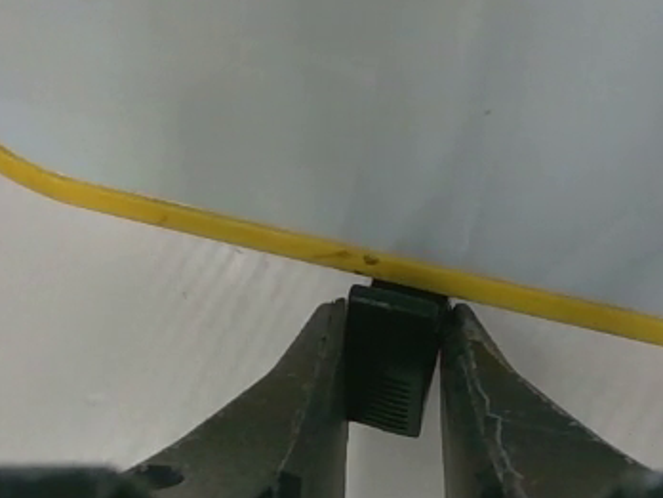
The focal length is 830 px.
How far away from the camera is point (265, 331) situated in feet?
0.531

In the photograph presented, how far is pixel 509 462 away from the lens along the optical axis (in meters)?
0.077

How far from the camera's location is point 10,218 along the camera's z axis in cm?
17.2

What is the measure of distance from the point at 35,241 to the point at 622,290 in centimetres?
11.5

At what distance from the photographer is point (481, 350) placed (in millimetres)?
116

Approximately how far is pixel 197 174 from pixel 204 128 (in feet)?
0.033

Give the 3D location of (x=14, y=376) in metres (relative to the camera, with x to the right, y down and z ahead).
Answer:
(-0.063, 0.025, 0.170)

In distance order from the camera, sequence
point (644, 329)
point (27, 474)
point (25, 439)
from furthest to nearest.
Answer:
1. point (25, 439)
2. point (644, 329)
3. point (27, 474)

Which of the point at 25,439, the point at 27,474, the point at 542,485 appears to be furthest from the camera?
the point at 25,439

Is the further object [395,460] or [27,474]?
[395,460]

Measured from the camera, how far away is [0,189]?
173mm

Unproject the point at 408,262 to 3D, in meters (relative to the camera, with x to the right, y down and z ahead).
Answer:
(0.015, 0.003, 0.156)

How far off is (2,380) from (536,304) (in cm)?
10.6

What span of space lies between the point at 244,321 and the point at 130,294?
0.024 m

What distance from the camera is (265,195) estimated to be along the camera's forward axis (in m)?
0.158

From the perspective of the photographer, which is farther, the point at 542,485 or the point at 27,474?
the point at 542,485

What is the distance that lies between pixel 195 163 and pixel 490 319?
0.207 ft

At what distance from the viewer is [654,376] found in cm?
14.9

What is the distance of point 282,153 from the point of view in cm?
15.3

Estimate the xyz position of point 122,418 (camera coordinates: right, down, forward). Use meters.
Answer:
(-0.040, 0.033, 0.166)

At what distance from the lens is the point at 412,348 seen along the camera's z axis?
0.132m

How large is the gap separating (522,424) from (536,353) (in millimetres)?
65

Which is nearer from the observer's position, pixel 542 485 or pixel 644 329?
pixel 542 485
